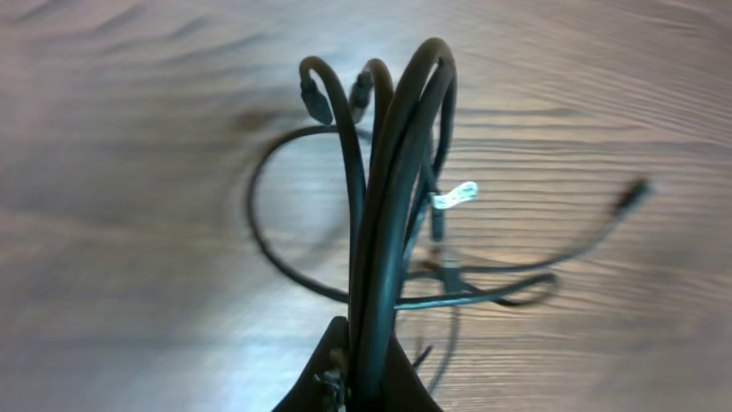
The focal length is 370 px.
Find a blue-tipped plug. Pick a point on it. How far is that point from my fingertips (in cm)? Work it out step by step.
Where the fingertips would meet: pixel (363, 338), depth ≈ 9.5 cm
Blue-tipped plug: pixel (313, 98), depth ≈ 22.4 cm
Ahead = object depth − fingertip depth = 22.4 − 9.5 = 12.9 cm
Right of the fingertips ≈ -3.1 cm
Down from the fingertips ≈ -9.9 cm
Straight-line distance = √(ahead² + right² + down²) = √(12.9² + (-3.1)² + (-9.9)²) = 16.6 cm
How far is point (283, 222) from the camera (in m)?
0.24
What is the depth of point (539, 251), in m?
0.30
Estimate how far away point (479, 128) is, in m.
0.27
